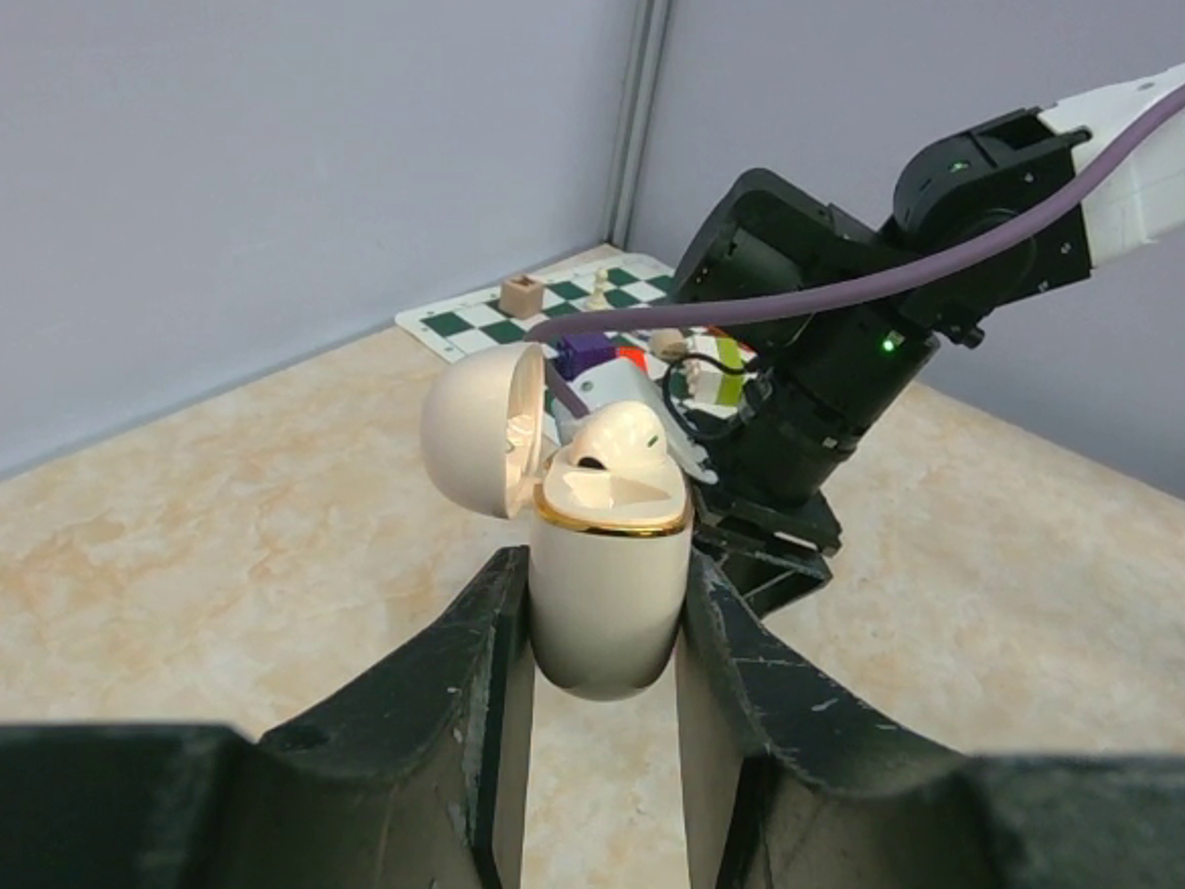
[request] Depth estimate for the lid at x=483, y=414, please. (Unit: mm) Roughly is fine.
[reply] The depth is 112 mm.
[request] the lid at x=483, y=414 how wide
(Unit: mm) Roughly is fine.
[reply] That'd be about 16 mm.
